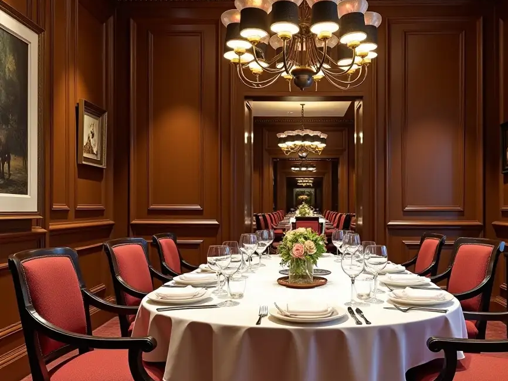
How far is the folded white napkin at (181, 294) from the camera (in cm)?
201.2
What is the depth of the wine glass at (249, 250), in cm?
265.0
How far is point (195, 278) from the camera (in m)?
2.408
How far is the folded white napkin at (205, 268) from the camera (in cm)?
280.5
